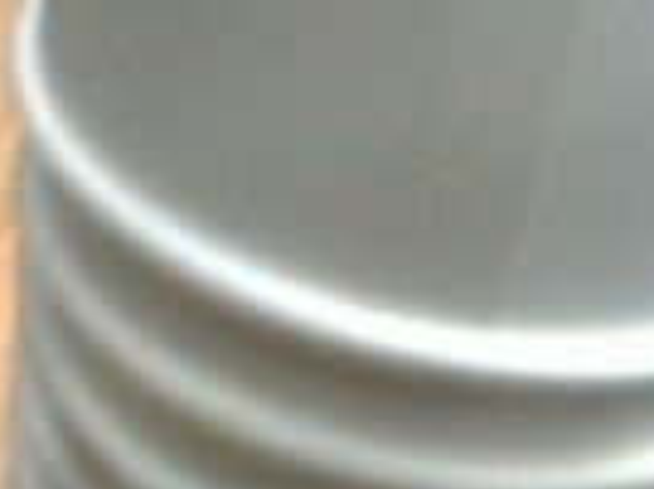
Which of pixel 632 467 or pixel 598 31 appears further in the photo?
pixel 632 467

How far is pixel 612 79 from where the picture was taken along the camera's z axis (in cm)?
7.2

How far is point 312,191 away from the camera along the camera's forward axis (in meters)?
0.078

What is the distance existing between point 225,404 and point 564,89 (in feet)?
0.123

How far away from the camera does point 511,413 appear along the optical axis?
8.3 cm

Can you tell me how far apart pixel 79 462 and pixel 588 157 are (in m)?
0.058

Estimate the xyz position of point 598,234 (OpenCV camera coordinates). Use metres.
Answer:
(0.020, -0.001, 0.079)

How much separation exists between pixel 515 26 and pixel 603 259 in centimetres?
2.0

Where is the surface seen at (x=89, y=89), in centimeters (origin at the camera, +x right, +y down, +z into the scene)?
(-2.0, -1.3, 8.9)

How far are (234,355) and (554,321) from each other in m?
0.025

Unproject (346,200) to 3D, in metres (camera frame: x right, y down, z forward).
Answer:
(0.001, -0.003, 0.078)

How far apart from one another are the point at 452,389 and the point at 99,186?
3.3cm

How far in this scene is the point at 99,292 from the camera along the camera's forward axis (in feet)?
0.301

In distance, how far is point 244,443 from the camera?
88mm

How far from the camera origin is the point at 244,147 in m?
0.079

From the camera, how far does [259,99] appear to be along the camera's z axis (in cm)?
7.7

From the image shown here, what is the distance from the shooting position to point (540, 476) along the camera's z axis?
0.088 m

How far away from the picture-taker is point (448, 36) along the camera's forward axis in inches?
2.77
